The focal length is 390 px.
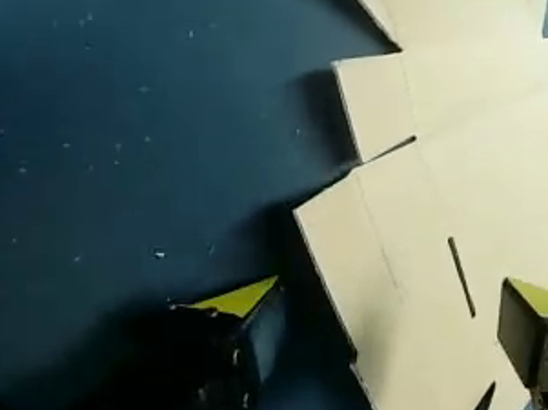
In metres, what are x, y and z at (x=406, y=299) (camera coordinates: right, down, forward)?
(0.049, 0.038, 0.139)

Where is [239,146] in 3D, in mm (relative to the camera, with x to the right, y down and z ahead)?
(-11, -17, 117)

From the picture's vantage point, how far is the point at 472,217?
0.165 metres

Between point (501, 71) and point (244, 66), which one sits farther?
point (501, 71)

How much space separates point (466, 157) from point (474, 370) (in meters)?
0.107

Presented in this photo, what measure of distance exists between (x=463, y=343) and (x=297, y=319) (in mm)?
88

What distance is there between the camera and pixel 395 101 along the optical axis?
5.76 inches

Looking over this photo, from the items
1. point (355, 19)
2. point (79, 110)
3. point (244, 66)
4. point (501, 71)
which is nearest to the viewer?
point (79, 110)

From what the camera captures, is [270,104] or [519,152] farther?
[519,152]

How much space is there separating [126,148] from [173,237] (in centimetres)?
2.7

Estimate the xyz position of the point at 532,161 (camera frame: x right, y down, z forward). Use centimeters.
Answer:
(16.1, -2.4, 20.1)

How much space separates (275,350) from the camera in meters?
0.106

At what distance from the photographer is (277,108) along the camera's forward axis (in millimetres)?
124

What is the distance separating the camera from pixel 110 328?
0.095m

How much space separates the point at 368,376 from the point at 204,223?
7.7 centimetres

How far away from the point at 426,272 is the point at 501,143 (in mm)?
97

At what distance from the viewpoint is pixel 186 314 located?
0.087 metres

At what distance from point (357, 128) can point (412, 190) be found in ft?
0.117

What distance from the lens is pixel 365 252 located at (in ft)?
0.430

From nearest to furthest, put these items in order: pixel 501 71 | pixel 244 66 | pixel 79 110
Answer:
1. pixel 79 110
2. pixel 244 66
3. pixel 501 71

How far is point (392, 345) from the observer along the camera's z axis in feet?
0.436

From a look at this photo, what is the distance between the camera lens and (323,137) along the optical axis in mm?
132

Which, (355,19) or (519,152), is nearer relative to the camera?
(355,19)
